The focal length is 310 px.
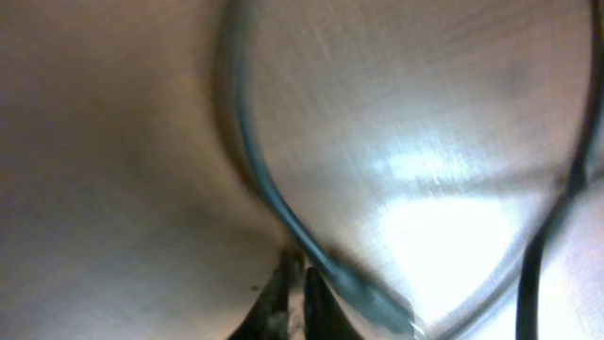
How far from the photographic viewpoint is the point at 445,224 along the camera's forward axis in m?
0.104

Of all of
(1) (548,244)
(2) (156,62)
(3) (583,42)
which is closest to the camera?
(2) (156,62)

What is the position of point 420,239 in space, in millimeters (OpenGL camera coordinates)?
(41, -24, -103)

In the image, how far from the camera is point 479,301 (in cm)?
11.8

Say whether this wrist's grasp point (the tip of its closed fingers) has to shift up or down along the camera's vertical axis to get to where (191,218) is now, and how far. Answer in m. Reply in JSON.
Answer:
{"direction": "up", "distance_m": 0.021}

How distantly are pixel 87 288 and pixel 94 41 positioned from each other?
6.6 cm

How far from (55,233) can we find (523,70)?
14.2 centimetres

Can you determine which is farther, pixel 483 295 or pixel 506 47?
pixel 483 295

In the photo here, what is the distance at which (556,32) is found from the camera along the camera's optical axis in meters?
0.092

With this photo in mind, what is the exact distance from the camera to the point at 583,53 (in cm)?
9.5

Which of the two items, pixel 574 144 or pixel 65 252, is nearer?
pixel 65 252

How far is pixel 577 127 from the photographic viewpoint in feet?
0.338

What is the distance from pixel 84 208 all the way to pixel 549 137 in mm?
144

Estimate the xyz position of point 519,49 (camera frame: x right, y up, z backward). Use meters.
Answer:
(0.066, 0.036, -0.091)

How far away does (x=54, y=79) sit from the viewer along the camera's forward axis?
0.070 meters

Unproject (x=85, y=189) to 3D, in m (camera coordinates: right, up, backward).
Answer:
(-0.055, -0.005, -0.078)

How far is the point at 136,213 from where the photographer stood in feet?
0.271

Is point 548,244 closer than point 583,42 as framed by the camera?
No

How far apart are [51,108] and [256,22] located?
5.3cm

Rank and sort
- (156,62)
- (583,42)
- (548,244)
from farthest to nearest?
(548,244) > (583,42) > (156,62)

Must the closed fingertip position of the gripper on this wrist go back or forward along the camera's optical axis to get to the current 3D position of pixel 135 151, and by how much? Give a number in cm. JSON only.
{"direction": "back", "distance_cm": 1.7}

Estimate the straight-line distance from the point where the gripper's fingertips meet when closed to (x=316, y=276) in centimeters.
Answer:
1.3

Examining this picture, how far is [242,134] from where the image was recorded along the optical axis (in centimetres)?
8.2

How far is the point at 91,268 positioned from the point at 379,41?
0.101 meters

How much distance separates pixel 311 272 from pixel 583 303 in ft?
0.423

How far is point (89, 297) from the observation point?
86mm

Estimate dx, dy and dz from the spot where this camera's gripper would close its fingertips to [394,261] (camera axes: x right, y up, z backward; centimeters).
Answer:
(3.2, 0.4, -0.9)
